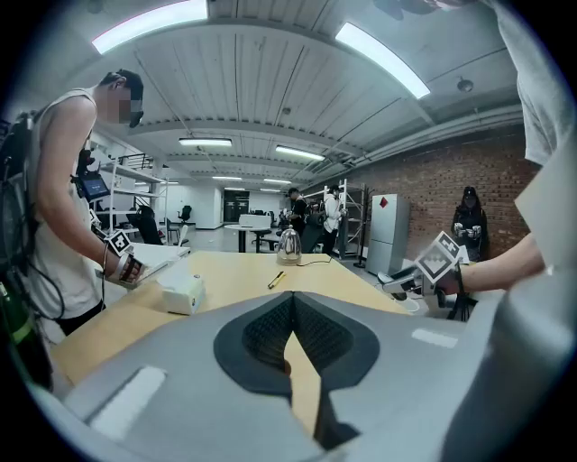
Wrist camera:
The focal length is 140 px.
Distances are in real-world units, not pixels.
distance from point column 176, row 310 to point column 409, row 236 is roughly 3.3 metres
The camera's distance to point column 389, row 166 comes out to 2.5 metres.
Of point column 303, row 143 and point column 330, row 276, the more remote from the camera is point column 303, row 143.
